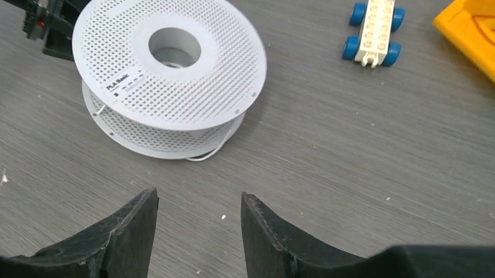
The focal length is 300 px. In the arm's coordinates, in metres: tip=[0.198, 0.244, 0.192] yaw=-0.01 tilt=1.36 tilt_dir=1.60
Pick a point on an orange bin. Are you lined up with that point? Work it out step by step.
Orange bin: at (466, 22)
Going straight down, the gripper lands at: (225, 261)
Gap right in the picture ≈ 0.290 m
Gap up in the picture ≈ 0.257 m
Picture right, in the arm's axes = (cos(yaw), sin(yaw)) = (cos(-0.01), sin(-0.01)) = (1.000, -0.010)
Picture up, in the arm's axes = (-sin(yaw), cos(yaw)) = (0.010, 1.000)
Move = gap right × picture right + gap up × picture up = 0.290 × (1.000, -0.010) + 0.257 × (0.010, 1.000) = (0.293, 0.254) m
Goal = tip + move = (0.198, 0.244) + (0.293, 0.254) = (0.491, 0.498) m
Length of the move = √(0.293² + 0.254²) = 0.388 m
Lined up (within 0.02 m)? 0.388 ≥ 0.02, so no
